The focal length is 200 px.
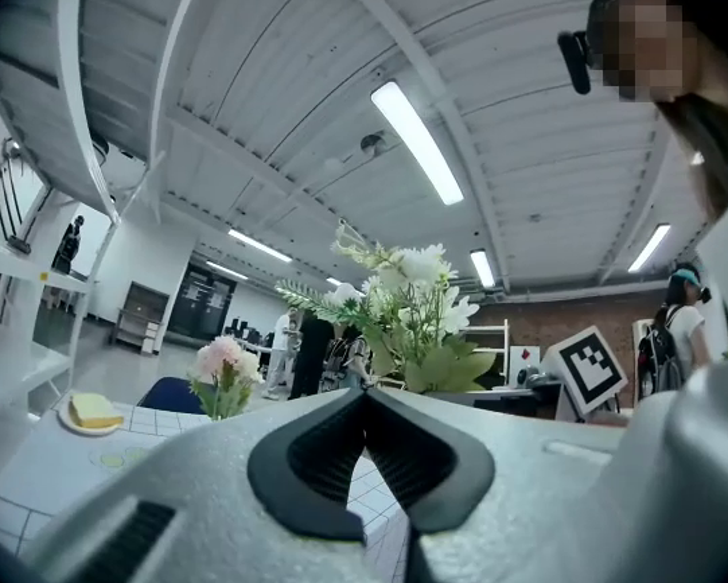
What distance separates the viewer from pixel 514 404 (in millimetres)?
141

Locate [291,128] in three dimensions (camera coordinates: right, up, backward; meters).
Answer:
(-0.715, 1.600, -1.608)

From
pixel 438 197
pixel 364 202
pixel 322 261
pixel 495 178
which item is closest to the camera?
pixel 495 178

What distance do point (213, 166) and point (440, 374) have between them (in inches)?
130.84

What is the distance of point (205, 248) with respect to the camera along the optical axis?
4083mm

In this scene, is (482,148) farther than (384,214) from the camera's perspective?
No

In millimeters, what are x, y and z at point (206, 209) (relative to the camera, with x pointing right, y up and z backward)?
(-2911, 1509, -3044)

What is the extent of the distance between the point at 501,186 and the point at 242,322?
5.62 m

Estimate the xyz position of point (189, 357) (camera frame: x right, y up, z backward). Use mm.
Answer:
(-3989, -1527, -3686)

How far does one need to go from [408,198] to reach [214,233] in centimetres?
396.4

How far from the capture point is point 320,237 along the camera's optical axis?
11.460 ft

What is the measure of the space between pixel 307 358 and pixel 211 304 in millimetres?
3286

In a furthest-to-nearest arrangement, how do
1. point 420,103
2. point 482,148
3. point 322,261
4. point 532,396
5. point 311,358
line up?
point 322,261
point 311,358
point 482,148
point 420,103
point 532,396

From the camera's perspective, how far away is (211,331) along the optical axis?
4.29 metres

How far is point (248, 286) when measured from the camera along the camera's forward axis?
186.21 inches

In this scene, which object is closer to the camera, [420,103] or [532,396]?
[532,396]

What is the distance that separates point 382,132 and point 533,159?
1.48 metres

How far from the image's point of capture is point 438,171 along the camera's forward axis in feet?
4.86

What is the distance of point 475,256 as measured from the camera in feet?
8.53

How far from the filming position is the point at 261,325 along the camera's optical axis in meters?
4.89

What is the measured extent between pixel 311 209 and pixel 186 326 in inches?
165.53

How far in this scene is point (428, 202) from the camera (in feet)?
7.61
